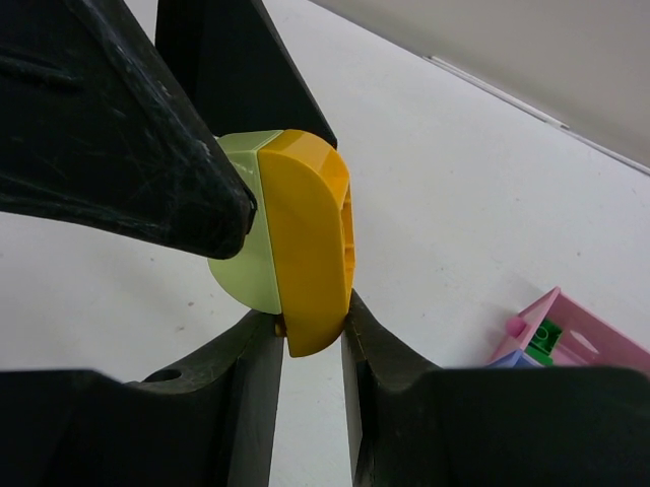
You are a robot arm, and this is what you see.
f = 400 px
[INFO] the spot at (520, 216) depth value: 48 centimeters
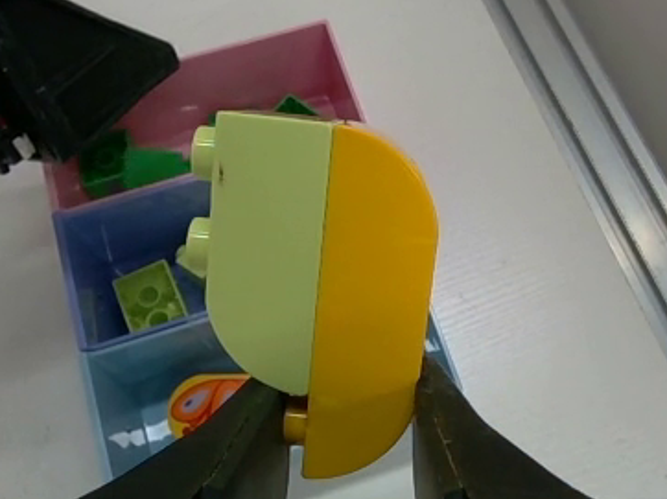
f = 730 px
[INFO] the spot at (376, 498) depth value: 39 centimeters
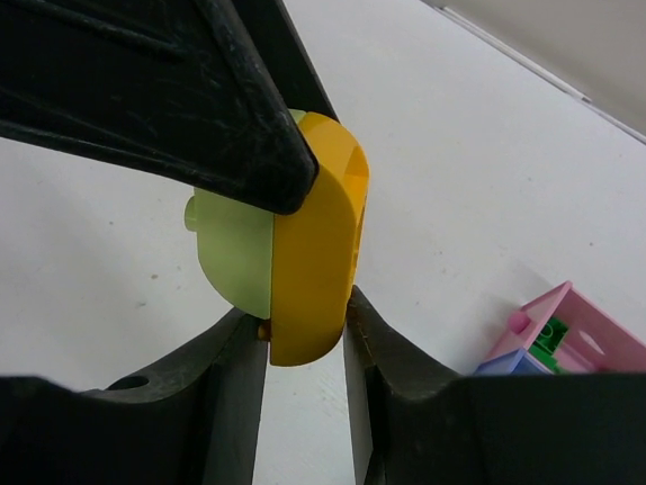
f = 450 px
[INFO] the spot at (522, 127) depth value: 52 centimeters
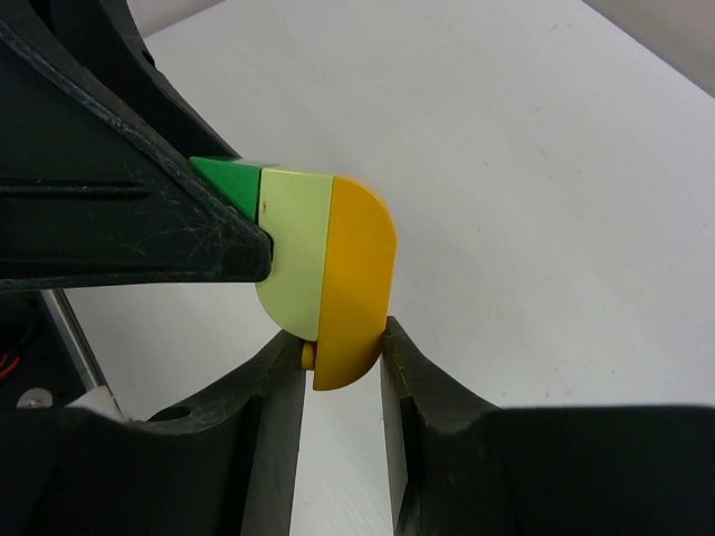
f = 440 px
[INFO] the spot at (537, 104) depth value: 50 centimeters
